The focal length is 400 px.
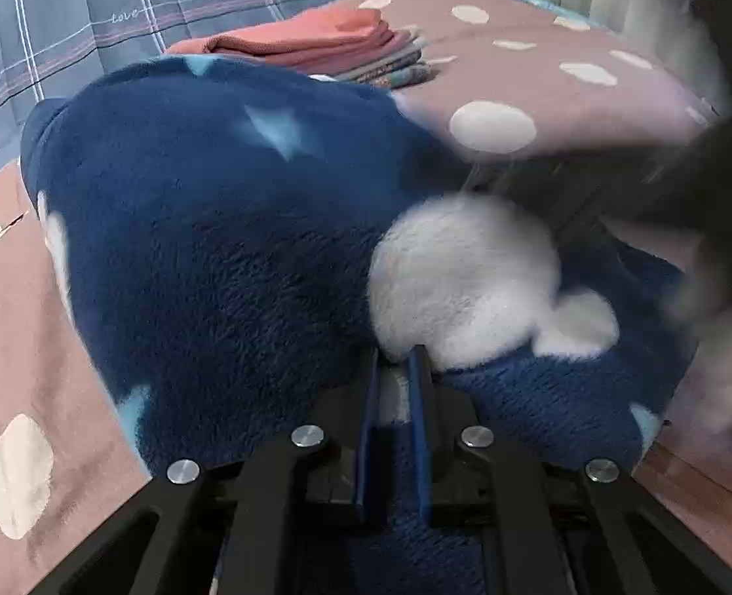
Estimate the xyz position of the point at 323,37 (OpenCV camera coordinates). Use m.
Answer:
(-0.040, -0.218, 0.289)

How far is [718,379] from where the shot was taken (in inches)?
5.77

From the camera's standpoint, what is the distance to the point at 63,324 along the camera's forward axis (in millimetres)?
195

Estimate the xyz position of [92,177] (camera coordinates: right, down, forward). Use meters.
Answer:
(-0.095, -0.038, 0.112)

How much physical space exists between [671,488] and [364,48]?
38.3 centimetres

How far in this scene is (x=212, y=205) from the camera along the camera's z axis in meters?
0.106

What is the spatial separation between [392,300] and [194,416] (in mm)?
64

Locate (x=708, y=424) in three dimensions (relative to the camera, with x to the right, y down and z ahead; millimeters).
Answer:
(161, 67, 135)

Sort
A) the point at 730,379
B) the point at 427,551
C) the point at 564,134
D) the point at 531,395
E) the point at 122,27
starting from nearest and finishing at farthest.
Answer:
the point at 427,551 < the point at 531,395 < the point at 730,379 < the point at 564,134 < the point at 122,27

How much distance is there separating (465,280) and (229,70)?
128 millimetres

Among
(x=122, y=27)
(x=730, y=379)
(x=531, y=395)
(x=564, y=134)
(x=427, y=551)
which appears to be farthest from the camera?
(x=122, y=27)

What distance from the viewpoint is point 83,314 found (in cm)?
10.9

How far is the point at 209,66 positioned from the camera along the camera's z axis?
14.0 centimetres

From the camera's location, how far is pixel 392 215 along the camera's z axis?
0.120m

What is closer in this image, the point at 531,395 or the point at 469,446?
the point at 469,446

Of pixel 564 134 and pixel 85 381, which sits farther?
pixel 564 134

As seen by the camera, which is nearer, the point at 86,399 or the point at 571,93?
the point at 86,399

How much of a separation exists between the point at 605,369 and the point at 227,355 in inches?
4.15

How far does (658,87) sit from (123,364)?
1.983 ft

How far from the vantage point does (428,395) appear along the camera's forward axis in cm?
9.1

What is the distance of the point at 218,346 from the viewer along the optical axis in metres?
0.101

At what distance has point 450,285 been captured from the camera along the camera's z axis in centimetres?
11.3

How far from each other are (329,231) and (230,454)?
6.7 cm
